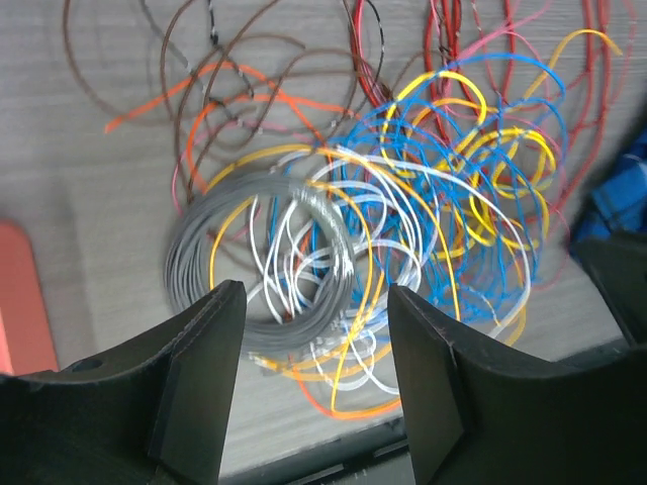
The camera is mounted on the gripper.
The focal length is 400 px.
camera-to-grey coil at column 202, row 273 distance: 0.25 m
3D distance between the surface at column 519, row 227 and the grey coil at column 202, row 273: 0.27 m
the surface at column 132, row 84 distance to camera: 0.22 m
